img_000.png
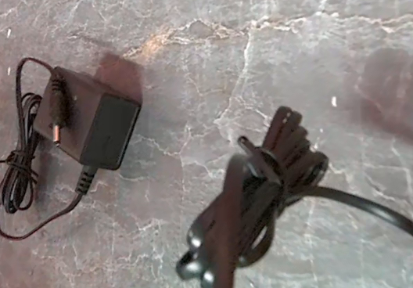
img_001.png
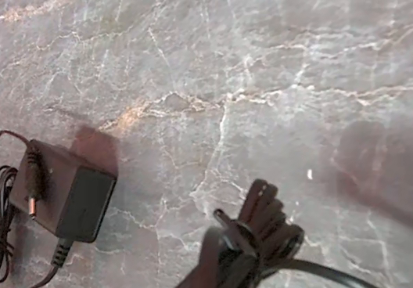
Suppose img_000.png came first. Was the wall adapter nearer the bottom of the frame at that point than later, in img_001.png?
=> no
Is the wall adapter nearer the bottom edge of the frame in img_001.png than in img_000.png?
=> yes
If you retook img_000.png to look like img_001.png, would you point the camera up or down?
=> up
